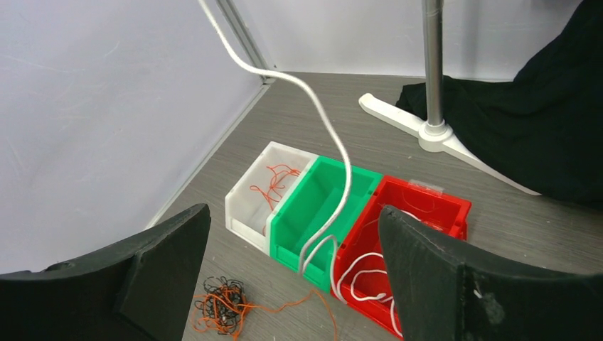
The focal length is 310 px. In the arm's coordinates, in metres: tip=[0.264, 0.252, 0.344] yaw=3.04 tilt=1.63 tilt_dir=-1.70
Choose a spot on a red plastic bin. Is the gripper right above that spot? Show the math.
Red plastic bin: pixel (440, 209)
Going straight down, the gripper lands: below the image
Error right in the image ≈ 0.099 m
Error up in the image ≈ 0.157 m
Image right, in the arm's axes = (cos(yaw), sin(yaw)) = (cos(3.04), sin(3.04)) = (-0.995, 0.101)
Image up, in the arm's axes = (-sin(yaw), cos(yaw)) = (-0.101, -0.995)
Move = error right × image right + error up × image up = 0.099 × (-0.995, 0.101) + 0.157 × (-0.101, -0.995) = (-0.114, -0.146) m
New position = tip + move = (0.264, 0.252) + (-0.114, -0.146) = (0.150, 0.106) m
Distance to move = √((-0.114)² + (-0.146)²) = 0.185 m
Lined up (within 0.02 m)? 0.185 ≥ 0.02, so no
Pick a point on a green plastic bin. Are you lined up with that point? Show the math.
Green plastic bin: pixel (311, 204)
Going straight down, the gripper lands: below the image
Error right in the image ≈ -0.089 m
Error up in the image ≈ 0.234 m
Image right, in the arm's axes = (cos(yaw), sin(yaw)) = (cos(3.04), sin(3.04)) = (-0.995, 0.101)
Image up, in the arm's axes = (-sin(yaw), cos(yaw)) = (-0.101, -0.995)
Move = error right × image right + error up × image up = -0.089 × (-0.995, 0.101) + 0.234 × (-0.101, -0.995) = (0.065, -0.242) m
New position = tip + move = (0.264, 0.252) + (0.065, -0.242) = (0.329, 0.010) m
Distance to move = √(0.065² + (-0.242)²) = 0.251 m
Lined up (within 0.02 m)? 0.251 ≥ 0.02, so no
